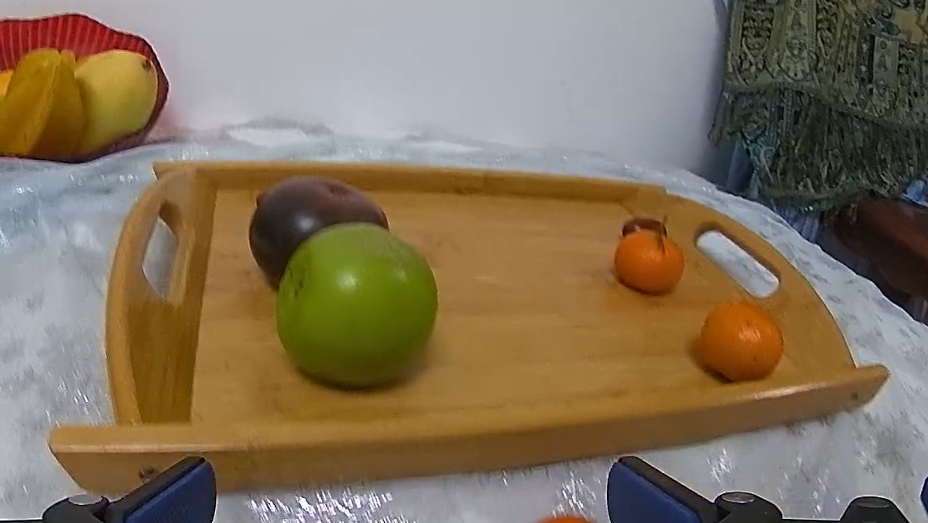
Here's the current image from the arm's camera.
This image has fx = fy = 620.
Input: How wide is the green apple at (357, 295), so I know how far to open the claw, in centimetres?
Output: Something like 5.8 cm.
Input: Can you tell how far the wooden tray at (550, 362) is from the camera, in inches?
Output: Close to 10.5 in.
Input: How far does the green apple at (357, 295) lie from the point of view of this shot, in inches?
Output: About 8.2 in.
